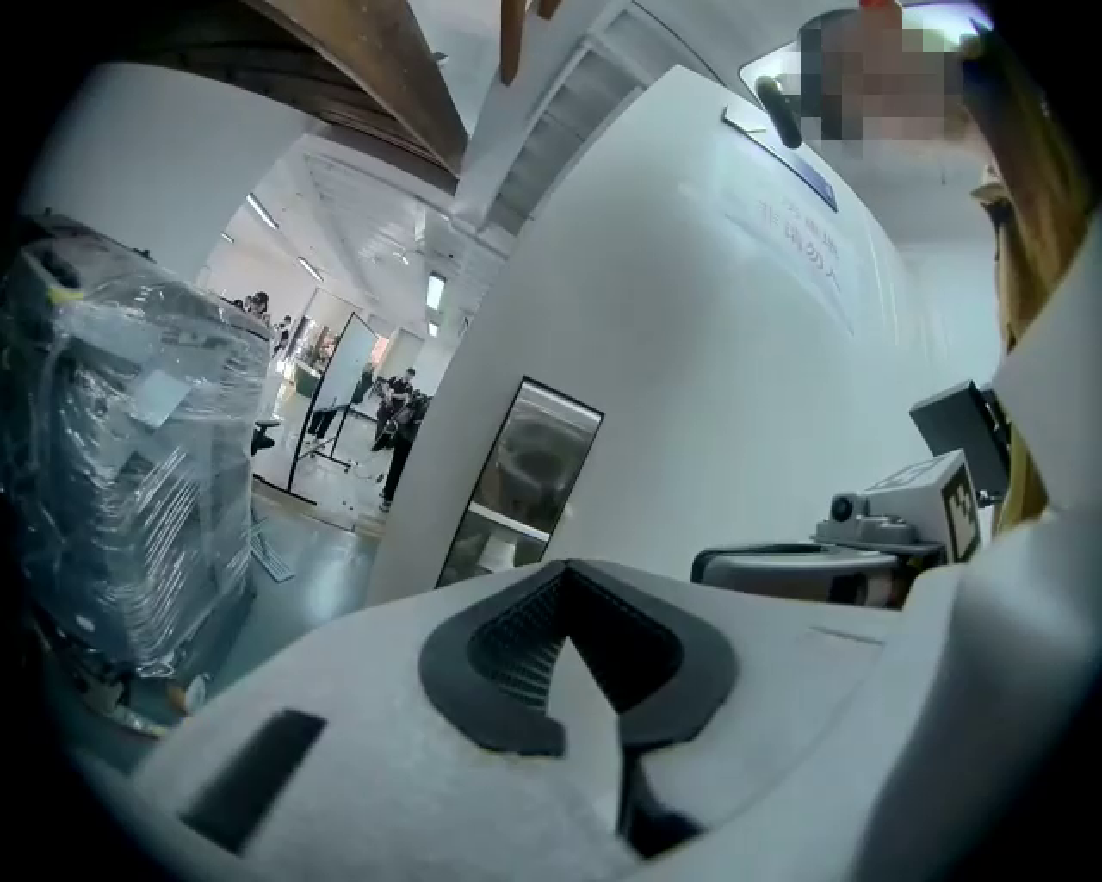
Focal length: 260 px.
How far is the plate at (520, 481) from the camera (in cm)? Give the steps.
Real span ≈ 5.7 cm
Opposite edges: (477, 478), (560, 515)
Span in the image = √((560 - 477)² + (515 - 478)²) = 91 px
Depth = focal length × real span / span in the image = 260 × 5.7 / 91 = 16.3 cm
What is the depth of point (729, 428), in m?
0.19
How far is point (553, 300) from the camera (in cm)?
16.5
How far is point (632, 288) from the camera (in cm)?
17.3
